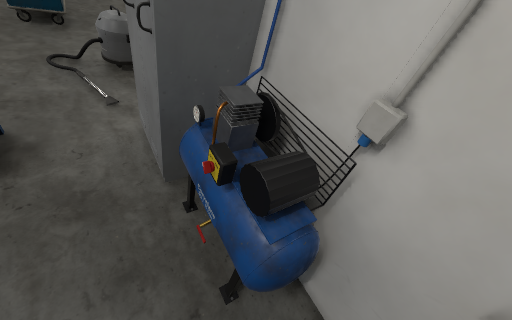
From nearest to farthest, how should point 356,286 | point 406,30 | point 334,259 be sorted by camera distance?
point 406,30, point 356,286, point 334,259

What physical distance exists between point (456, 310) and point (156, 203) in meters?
1.321

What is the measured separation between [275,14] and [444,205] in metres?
0.852

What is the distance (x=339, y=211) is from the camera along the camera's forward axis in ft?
2.811

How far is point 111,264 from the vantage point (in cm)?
102.1

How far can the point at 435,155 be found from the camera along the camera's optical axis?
1.844ft

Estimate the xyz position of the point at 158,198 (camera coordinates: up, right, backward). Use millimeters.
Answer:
(-228, -576, -1315)

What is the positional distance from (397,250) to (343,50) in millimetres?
652

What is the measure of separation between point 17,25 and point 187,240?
9.918 ft

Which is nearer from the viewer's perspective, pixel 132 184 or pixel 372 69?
pixel 372 69

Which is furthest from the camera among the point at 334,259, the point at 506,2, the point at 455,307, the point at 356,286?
the point at 334,259

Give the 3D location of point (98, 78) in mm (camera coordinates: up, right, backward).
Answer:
(737, -1424, -2011)

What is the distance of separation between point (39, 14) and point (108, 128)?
91.64 inches

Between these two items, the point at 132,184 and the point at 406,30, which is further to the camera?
the point at 132,184

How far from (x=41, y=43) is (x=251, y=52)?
244.8 centimetres

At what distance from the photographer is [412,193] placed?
62.6cm

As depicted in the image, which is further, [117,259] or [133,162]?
[133,162]

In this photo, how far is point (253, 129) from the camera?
0.850 metres

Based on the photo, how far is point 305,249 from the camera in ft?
2.285

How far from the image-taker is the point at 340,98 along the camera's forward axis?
29.49 inches

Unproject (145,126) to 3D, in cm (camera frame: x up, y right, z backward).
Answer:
(22.8, -75.3, -151.5)

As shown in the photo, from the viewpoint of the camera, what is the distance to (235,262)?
0.750 metres

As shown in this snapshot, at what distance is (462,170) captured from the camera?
524 millimetres
